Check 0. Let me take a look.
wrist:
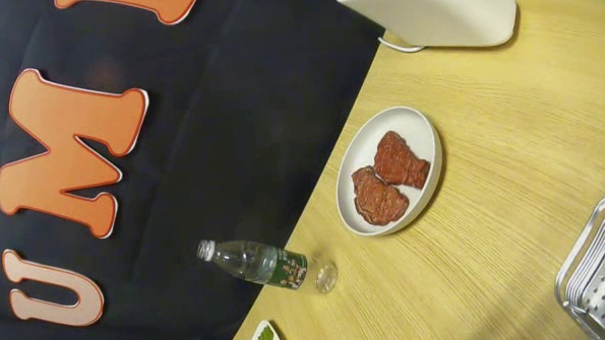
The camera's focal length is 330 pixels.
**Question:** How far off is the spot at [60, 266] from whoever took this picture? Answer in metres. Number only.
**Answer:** 0.634

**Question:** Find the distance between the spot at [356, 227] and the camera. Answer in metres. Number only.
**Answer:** 0.478

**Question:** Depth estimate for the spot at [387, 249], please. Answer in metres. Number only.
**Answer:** 0.424

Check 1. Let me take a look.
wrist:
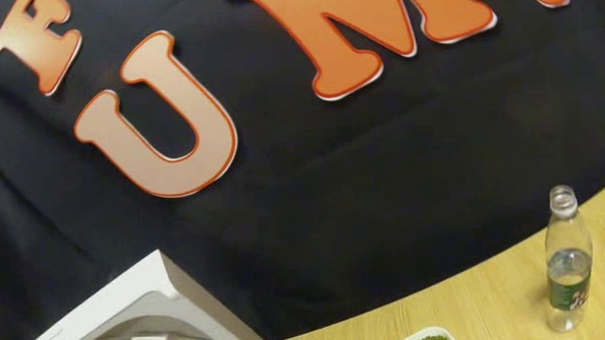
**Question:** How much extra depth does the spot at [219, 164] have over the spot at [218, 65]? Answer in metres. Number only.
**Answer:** 0.082

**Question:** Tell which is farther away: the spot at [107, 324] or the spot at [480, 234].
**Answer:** spot at [480, 234]

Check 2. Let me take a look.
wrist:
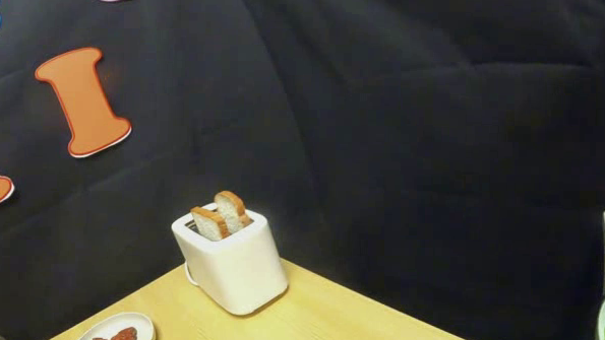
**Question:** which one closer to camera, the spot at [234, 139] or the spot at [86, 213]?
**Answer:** spot at [86, 213]

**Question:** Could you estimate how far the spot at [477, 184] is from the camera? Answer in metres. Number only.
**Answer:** 0.655

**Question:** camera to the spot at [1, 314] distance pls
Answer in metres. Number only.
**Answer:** 0.477

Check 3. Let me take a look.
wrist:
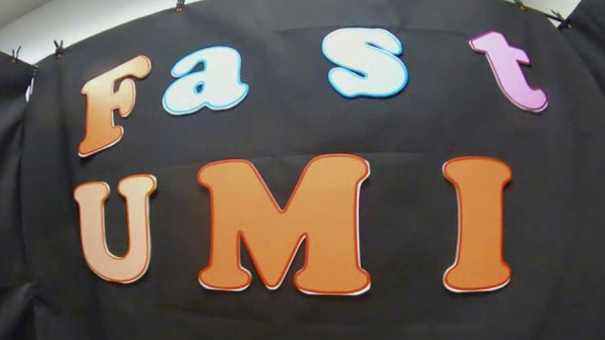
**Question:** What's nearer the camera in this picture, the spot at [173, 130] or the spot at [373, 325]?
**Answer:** spot at [373, 325]

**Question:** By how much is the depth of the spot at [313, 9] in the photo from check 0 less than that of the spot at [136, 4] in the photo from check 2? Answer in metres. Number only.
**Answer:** 0.098

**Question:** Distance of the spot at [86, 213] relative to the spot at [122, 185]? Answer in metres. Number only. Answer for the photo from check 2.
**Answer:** 0.120

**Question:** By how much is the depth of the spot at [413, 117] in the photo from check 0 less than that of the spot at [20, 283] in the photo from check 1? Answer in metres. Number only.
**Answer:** 0.106

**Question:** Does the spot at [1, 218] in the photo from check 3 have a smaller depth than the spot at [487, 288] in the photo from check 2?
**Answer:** No

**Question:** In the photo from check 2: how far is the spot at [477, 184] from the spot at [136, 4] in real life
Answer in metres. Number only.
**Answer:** 0.979

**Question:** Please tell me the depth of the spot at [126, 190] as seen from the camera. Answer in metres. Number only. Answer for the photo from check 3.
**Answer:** 0.774

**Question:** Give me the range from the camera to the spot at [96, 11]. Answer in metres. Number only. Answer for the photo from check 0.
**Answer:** 0.500

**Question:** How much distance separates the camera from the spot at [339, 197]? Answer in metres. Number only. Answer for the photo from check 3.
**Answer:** 0.683

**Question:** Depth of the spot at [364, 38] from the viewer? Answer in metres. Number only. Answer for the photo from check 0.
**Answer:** 0.667

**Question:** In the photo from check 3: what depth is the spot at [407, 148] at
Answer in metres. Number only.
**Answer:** 0.699

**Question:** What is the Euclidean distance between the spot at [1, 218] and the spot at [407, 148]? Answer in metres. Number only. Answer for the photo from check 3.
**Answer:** 1.326

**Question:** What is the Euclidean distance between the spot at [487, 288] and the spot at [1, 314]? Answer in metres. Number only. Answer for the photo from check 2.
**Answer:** 1.256

